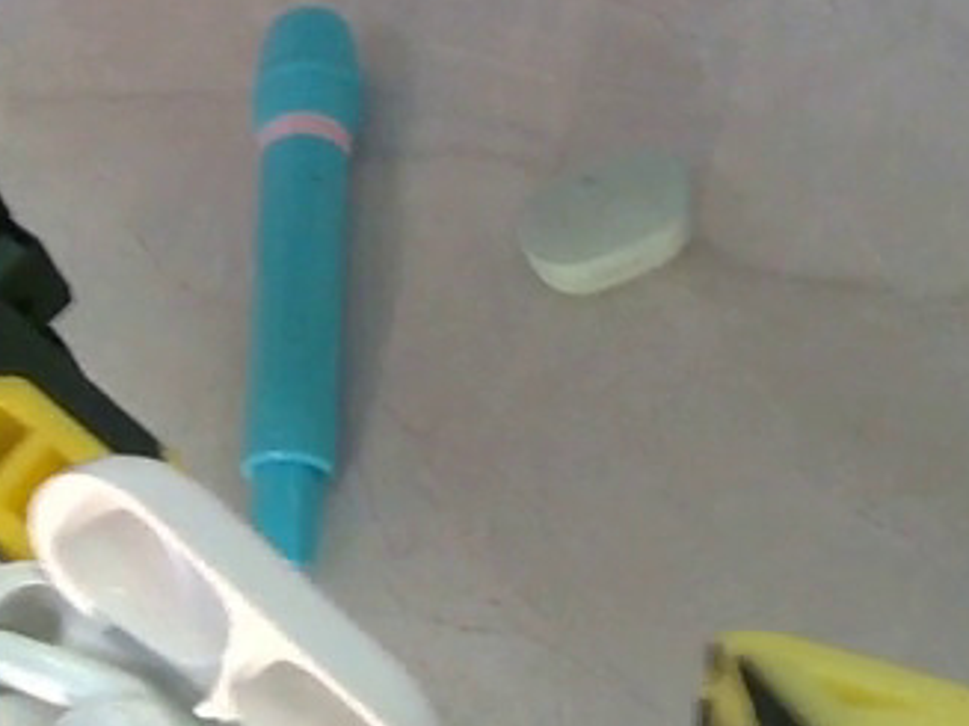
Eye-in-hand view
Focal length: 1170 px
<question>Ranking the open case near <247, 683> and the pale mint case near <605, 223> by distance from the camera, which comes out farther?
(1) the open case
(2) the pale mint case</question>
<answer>(2) the pale mint case</answer>
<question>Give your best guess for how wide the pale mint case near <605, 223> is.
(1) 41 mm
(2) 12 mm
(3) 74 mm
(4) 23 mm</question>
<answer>(1) 41 mm</answer>
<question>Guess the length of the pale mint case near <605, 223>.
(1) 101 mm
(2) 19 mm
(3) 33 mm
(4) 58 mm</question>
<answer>(4) 58 mm</answer>
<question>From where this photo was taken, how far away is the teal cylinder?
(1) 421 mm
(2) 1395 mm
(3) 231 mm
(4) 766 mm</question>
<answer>(1) 421 mm</answer>
